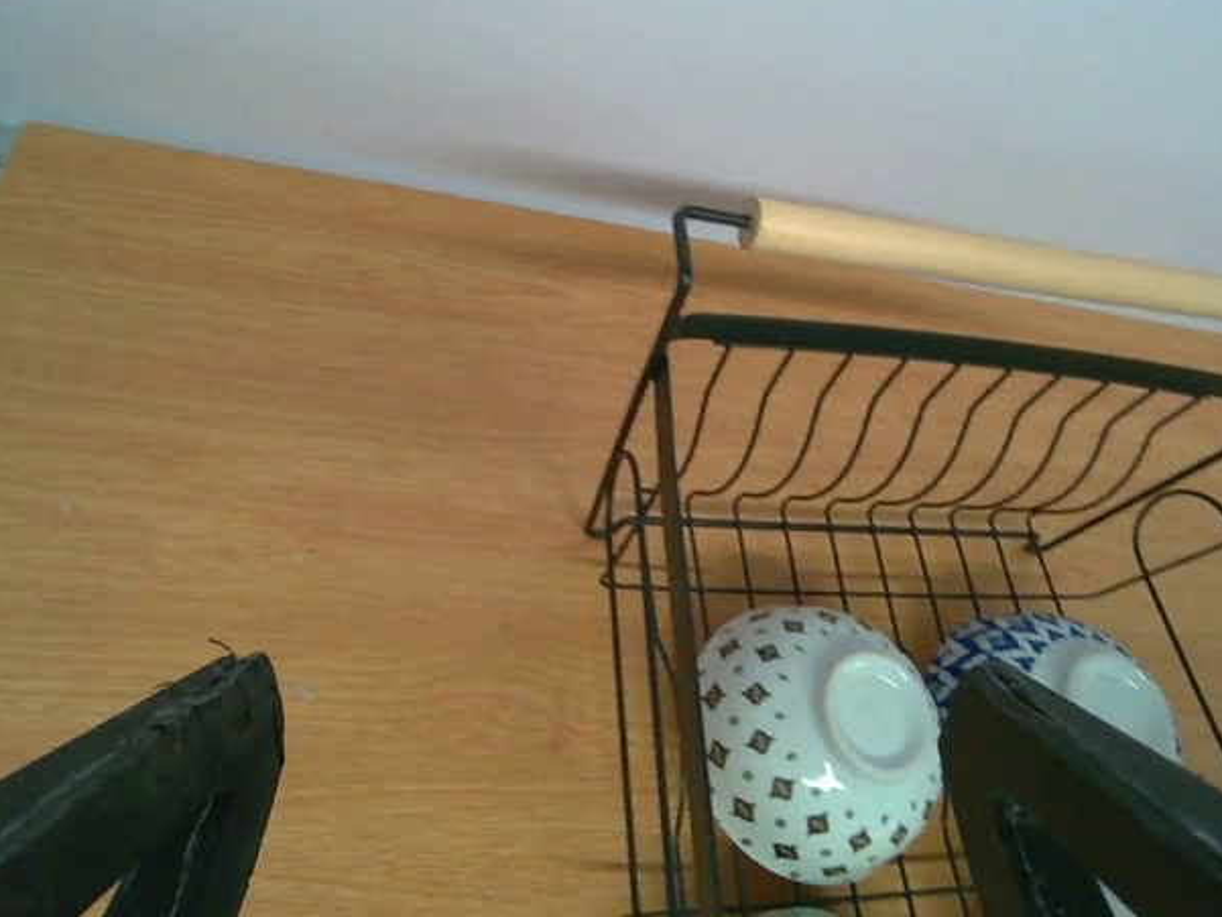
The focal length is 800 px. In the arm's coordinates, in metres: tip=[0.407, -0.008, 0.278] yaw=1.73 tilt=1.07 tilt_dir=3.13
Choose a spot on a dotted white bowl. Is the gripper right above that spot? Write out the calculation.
Dotted white bowl: at (818, 712)
Spot straight below the gripper: (416, 873)
Offset right in the picture ≈ 0.140 m
Offset up in the picture ≈ 0.054 m
Picture right, in the arm's axes = (cos(yaw), sin(yaw)) = (cos(1.73), sin(1.73)) = (-0.159, 0.987)
Picture up, in the arm's axes = (-sin(yaw), cos(yaw)) = (-0.987, -0.159)
Move = offset right × picture right + offset up × picture up = 0.140 × (-0.159, 0.987) + 0.054 × (-0.987, -0.159) = (-0.076, 0.130) m
Goal = tip + move = (0.407, -0.008) + (-0.076, 0.130) = (0.331, 0.122) m
Length of the move = √((-0.076)² + 0.130²) = 0.151 m
Lined up (within 0.02 m)? 0.151 ≥ 0.02, so no
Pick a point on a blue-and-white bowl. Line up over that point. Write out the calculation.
Blue-and-white bowl: at (1070, 657)
Spot straight below the gripper: (416, 873)
Offset right in the picture ≈ 0.271 m
Offset up in the picture ≈ 0.088 m
Picture right, in the arm's axes = (cos(yaw), sin(yaw)) = (cos(1.73), sin(1.73)) = (-0.159, 0.987)
Picture up, in the arm's axes = (-sin(yaw), cos(yaw)) = (-0.987, -0.159)
Move = offset right × picture right + offset up × picture up = 0.271 × (-0.159, 0.987) + 0.088 × (-0.987, -0.159) = (-0.130, 0.253) m
Goal = tip + move = (0.407, -0.008) + (-0.130, 0.253) = (0.277, 0.245) m
Length of the move = √((-0.130)² + 0.253²) = 0.284 m
Lined up before the move (within 0.02 m)? 0.284 ≥ 0.02, so no
